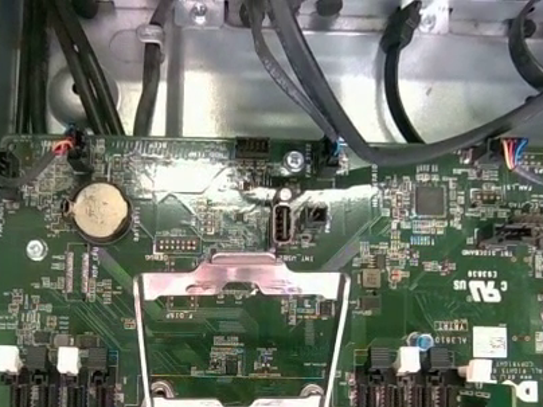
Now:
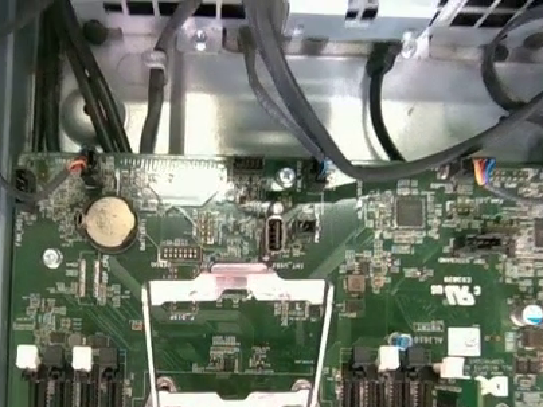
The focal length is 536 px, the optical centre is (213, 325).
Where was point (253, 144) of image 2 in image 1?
[257, 126]
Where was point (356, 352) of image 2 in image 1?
[373, 354]
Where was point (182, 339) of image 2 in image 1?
[179, 339]
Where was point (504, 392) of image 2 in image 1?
[534, 398]
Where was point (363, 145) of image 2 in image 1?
[377, 128]
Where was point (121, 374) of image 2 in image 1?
[112, 377]
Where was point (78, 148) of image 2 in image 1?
[65, 128]
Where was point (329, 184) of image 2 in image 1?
[342, 169]
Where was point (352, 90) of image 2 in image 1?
[366, 68]
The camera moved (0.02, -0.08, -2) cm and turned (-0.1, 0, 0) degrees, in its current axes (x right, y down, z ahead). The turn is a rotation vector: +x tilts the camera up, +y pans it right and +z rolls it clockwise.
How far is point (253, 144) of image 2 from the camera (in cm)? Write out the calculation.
Match in image 1: (257, 126)
Lens distortion: small
Corrected for the turn = (257, 126) rotated by (0.1, 0, 0) degrees = (257, 125)
Parallax in y = 125 − 144 = -19 px
Pixels from centre = 125 − 325 = -200 px
Depth = (focal length × move down − pixels from centre × move ahead) ÷ parallax = (536 × (-0.08) − (-200) × (-2)) ÷ (-19) = (-42.88 − 400) ÷ (-19) = -442.88 ÷ (-19) = 23.3 cm
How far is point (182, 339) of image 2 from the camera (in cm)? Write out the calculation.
Match in image 1: (179, 339)
Lens distortion: small
Corrected for the turn = (179, 339) rotated by (0.1, 0, 0) degrees = (179, 338)
Parallax in x = 179 − 182 = -3 px, too small to triangulate
Depth ≈ 21.5 cm
